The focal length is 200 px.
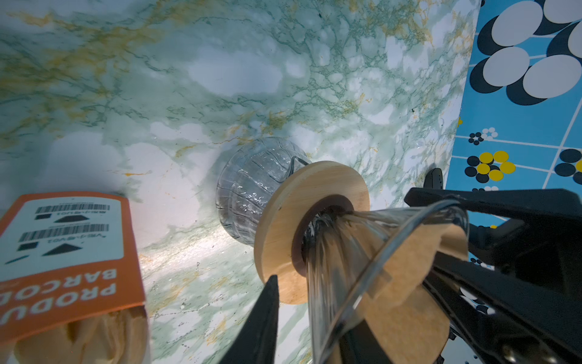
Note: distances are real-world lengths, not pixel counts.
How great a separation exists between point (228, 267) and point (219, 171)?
0.11 m

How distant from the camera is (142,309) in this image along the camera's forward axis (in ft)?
0.30

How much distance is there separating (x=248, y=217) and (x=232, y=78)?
0.383ft

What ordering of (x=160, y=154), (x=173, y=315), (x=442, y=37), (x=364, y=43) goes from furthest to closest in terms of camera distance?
(x=442, y=37) → (x=364, y=43) → (x=173, y=315) → (x=160, y=154)

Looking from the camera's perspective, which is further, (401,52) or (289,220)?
(401,52)

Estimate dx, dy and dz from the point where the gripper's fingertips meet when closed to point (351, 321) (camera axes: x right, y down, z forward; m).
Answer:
(0.016, -0.004, -0.028)

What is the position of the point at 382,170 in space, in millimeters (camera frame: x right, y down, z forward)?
(144, 3, 368)

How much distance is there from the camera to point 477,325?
112mm

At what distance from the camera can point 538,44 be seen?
0.42 m

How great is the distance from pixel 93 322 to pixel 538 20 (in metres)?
0.75

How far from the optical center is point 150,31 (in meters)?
0.15

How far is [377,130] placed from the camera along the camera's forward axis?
1.086 feet

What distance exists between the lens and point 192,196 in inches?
7.43

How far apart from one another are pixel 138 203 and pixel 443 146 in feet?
1.95

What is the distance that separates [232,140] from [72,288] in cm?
13.9

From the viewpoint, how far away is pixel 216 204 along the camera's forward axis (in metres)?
0.20

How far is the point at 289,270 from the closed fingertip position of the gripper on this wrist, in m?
0.04

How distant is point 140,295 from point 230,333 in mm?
222

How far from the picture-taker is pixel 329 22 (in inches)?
9.06

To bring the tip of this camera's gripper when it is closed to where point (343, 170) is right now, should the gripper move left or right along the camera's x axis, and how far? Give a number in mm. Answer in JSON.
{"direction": "right", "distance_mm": 29}

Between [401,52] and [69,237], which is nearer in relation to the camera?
[69,237]

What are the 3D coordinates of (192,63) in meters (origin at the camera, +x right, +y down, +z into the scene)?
(-0.091, -0.080, 0.165)

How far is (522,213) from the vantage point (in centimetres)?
11.1

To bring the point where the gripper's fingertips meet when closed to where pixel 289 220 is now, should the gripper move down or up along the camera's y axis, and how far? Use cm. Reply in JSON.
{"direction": "up", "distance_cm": 2.2}

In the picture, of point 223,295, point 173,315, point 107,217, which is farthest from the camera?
point 223,295

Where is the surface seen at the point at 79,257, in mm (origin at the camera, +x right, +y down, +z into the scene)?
(-101, 38, 92)
